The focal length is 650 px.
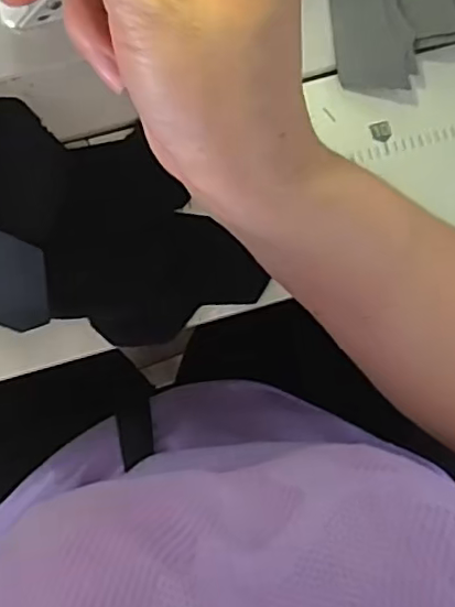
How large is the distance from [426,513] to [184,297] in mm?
171

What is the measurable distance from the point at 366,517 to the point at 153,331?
166 mm

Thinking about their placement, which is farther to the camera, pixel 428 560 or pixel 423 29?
pixel 423 29

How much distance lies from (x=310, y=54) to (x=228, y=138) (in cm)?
20.4

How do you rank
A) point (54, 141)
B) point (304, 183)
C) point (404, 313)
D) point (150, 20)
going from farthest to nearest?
point (54, 141), point (404, 313), point (304, 183), point (150, 20)

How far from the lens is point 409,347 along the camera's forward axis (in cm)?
26.9

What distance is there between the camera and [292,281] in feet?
0.855

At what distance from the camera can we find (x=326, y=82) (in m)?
0.363

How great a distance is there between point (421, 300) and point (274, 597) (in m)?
0.113

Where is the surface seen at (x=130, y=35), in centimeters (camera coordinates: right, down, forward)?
(-2.7, -7.4, 17.1)

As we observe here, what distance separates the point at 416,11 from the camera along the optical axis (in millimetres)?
350

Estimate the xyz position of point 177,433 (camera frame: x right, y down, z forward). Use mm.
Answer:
(-32, 79, 416)

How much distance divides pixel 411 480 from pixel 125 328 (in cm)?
17.1

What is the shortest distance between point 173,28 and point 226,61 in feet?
0.056

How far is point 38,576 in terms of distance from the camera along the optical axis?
20.5 centimetres

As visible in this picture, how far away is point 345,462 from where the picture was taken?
0.243 m

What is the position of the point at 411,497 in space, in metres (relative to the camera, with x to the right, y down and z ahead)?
(0.057, 0.060, 0.224)

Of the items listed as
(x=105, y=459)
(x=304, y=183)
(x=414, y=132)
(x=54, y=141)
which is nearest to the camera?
(x=304, y=183)

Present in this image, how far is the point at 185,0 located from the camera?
0.548ft

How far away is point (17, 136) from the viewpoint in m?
0.330

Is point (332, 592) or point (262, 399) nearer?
point (332, 592)

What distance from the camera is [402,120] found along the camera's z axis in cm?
37.1

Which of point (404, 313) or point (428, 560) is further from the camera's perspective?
point (404, 313)
